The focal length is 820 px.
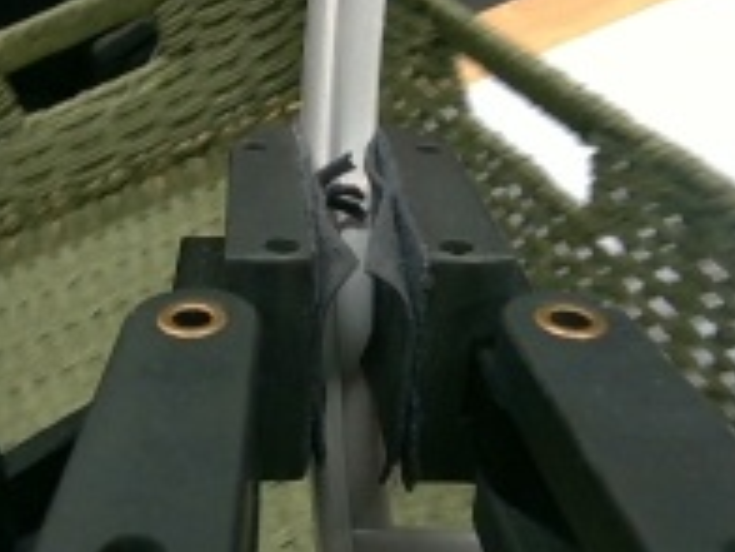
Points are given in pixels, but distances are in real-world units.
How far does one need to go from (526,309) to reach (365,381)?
28 millimetres

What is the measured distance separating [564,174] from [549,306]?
328 millimetres

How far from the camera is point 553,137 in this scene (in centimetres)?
41.9

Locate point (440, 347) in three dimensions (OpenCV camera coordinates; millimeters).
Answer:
(7, 7, 87)

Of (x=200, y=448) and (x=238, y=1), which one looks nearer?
(x=200, y=448)

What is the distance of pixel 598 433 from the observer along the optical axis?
0.214 feet

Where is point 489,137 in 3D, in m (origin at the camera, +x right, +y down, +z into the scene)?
(0.044, -0.051, 0.303)

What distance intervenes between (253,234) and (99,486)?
36 millimetres

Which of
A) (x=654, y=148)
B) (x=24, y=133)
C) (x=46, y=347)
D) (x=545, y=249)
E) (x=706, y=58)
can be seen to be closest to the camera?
(x=654, y=148)

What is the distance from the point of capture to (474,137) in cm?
31.3

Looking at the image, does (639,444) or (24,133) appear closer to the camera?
(639,444)

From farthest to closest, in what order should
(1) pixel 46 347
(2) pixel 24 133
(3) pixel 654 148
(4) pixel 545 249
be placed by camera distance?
1. (2) pixel 24 133
2. (1) pixel 46 347
3. (4) pixel 545 249
4. (3) pixel 654 148

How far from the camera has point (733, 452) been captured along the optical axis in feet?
0.21

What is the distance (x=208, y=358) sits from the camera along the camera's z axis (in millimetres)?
71

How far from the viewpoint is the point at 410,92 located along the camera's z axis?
0.34 meters

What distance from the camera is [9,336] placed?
36.4 cm

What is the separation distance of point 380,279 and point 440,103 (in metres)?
0.24

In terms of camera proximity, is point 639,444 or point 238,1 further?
point 238,1

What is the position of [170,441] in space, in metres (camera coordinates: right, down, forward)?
(-0.015, 0.013, 0.061)

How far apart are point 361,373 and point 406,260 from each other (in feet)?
0.06

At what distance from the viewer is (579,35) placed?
503 mm

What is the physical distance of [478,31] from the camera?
0.27 meters

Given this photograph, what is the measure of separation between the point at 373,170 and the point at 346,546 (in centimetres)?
4.6
